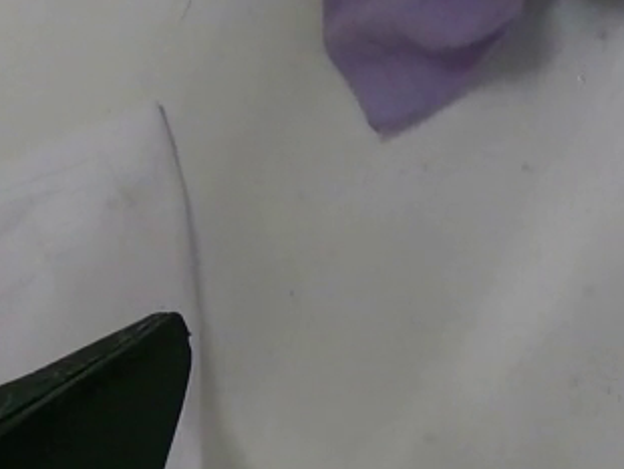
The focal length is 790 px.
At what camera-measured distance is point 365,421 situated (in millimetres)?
255

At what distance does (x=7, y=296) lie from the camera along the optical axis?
34.9 cm

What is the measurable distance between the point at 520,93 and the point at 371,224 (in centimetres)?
6.4

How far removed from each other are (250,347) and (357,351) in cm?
4.3

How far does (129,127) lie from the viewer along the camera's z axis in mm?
316

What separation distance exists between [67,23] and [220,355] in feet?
0.500

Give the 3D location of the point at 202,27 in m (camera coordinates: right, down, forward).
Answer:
(-0.039, -0.076, 0.299)

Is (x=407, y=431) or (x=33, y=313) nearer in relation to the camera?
(x=407, y=431)

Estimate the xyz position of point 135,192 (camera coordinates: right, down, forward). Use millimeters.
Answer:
(-65, -16, 313)

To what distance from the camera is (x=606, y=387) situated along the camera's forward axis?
212 mm

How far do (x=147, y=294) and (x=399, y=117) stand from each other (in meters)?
0.121

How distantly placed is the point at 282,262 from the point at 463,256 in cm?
6.7

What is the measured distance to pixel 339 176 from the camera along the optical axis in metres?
0.264

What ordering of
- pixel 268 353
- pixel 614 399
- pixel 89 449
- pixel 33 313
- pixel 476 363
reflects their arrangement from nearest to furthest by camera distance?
1. pixel 89 449
2. pixel 614 399
3. pixel 476 363
4. pixel 268 353
5. pixel 33 313

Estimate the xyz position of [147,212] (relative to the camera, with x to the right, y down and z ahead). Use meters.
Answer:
(-0.060, -0.008, 0.309)

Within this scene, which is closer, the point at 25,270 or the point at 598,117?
the point at 598,117

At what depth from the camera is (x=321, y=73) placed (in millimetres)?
269

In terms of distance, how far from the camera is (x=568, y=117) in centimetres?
22.0

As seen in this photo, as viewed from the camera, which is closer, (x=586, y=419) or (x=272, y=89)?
(x=586, y=419)

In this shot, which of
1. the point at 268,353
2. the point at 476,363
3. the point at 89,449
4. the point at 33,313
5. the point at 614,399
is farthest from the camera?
the point at 33,313

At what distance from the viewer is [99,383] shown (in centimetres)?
12.2

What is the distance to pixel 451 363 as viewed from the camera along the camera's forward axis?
239mm

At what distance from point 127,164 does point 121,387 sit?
19.7 centimetres
